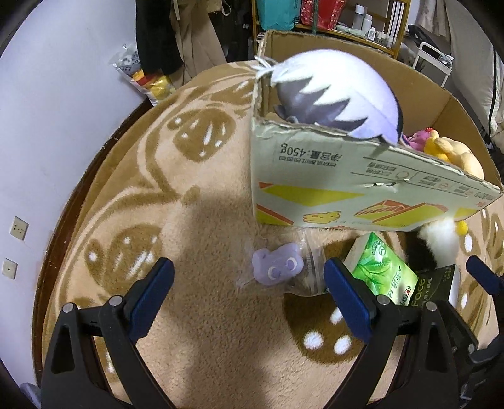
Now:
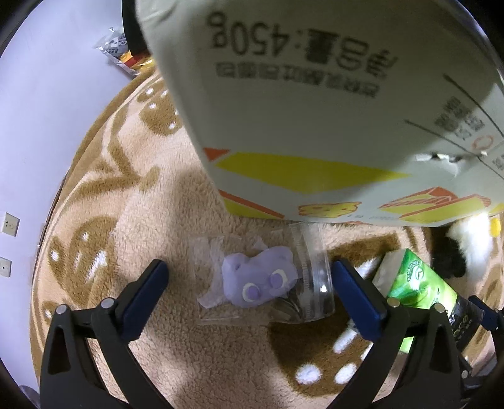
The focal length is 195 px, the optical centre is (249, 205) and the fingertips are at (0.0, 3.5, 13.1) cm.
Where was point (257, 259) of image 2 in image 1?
[277, 252]
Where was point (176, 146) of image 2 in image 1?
[211, 171]
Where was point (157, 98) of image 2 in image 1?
[188, 129]
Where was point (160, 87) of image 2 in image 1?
[188, 117]
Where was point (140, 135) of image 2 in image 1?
[175, 159]
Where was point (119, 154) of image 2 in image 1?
[158, 174]
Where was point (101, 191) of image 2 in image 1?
[143, 203]
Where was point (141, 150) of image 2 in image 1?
[177, 172]
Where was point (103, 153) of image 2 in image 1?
[141, 171]
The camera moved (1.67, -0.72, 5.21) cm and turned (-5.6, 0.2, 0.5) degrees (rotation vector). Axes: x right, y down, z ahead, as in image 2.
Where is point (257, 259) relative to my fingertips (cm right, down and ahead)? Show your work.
Match in image 1: (277, 252)
Lens distortion: small
Corrected for the turn = (277, 252) rotated by (5.6, -0.2, -0.5) degrees = (276, 232)
Disparity in y = 232 - 259 = -27 px
Pixels from centre = 232 - 205 = 27 px
Depth = (focal length * move down - pixels from centre * move ahead) / disparity = (195 * (-0.72) - 27 * 5.21) / (-27) = (-140.4 - 140.67) / (-27) = -281.07 / (-27) = 10.4 cm
Right of the camera = (x - centre x) * depth / focal length = (257 - 249) * 10.4 / 195 = 0.4 cm
Down from the camera = (y - centre y) * depth / focal length = (259 - 205) * 10.4 / 195 = 2.9 cm
Offset = (right, down, depth) - fingertips = (0.4, 2.9, 10.4) - (0.0, 3.5, 13.1) = (0.4, -0.6, -2.7) cm
Is that point where the fingertips would close? maybe
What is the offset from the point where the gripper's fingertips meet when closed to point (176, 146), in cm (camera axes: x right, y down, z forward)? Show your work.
Match in image 1: (211, 171)
Lens distortion: too large to triangulate
Depth by eye: about 14.2 cm
Right of the camera: about -5.7 cm
Down from the camera: about -4.7 cm
Offset = (right, down, depth) - fingertips = (-5.7, -4.7, 14.2) - (0.0, 3.5, 13.1) = (-5.7, -8.2, 1.1) cm
Is that point where the fingertips would close? no
